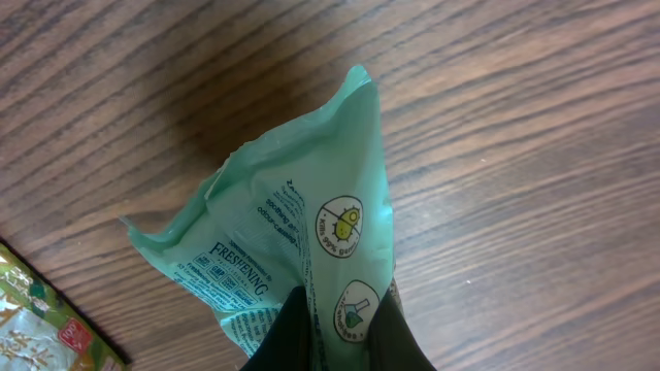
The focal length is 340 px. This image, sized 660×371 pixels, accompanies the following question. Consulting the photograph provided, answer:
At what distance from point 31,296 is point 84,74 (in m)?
0.105

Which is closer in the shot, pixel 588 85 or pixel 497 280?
pixel 588 85

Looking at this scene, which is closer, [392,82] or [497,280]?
[392,82]

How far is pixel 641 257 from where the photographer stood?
0.183m

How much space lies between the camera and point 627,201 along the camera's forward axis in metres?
0.165

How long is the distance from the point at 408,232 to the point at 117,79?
5.45 inches

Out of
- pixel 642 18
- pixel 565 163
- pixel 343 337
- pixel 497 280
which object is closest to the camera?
pixel 343 337

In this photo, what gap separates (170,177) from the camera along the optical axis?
0.142 meters

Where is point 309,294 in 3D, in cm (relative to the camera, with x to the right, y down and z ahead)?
(-0.5, 2.2, 7.0)

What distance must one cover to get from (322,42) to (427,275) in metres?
0.126

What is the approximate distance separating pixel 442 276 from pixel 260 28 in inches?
5.78

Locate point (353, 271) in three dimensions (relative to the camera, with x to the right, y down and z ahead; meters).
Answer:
(0.004, 0.017, 0.069)

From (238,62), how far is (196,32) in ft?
0.056

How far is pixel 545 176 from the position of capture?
0.155 meters

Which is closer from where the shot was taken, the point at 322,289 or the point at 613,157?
the point at 322,289

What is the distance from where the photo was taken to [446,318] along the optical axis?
19.2 centimetres

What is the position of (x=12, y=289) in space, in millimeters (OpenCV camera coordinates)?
(-139, 44, 145)

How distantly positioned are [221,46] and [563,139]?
0.149 m

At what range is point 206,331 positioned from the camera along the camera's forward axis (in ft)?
0.599

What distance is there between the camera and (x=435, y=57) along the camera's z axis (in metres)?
0.128

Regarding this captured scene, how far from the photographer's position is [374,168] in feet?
0.241

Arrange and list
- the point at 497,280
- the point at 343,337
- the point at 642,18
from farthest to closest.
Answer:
1. the point at 497,280
2. the point at 642,18
3. the point at 343,337

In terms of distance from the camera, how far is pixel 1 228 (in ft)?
0.481
